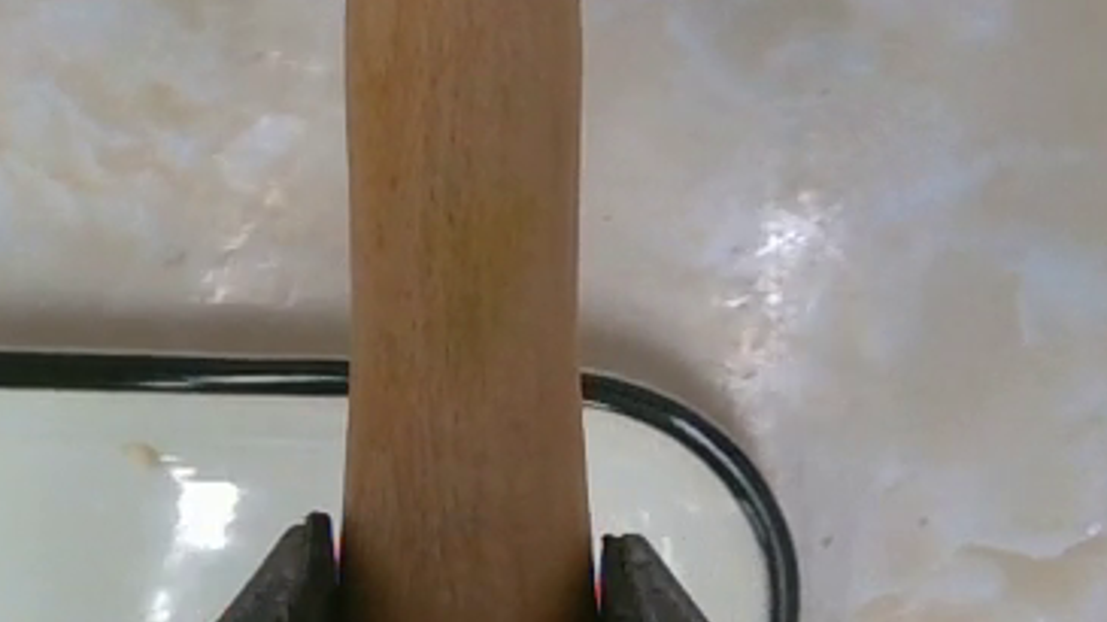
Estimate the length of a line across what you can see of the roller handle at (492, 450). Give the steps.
Actual span: about 2.4 cm
Opposite edges: (347, 450), (583, 450)
Span in pixels = 583 - 347 = 236 px
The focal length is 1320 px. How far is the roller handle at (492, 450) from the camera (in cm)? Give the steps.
Depth = focal length * actual span / span in pixels = 1320 * 2.4 / 236 = 13.4 cm
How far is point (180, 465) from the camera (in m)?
0.239
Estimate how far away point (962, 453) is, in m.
0.242
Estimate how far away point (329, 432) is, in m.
0.236
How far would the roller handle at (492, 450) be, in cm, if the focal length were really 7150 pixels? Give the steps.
Depth = focal length * actual span / span in pixels = 7150 * 2.4 / 236 = 72.7 cm
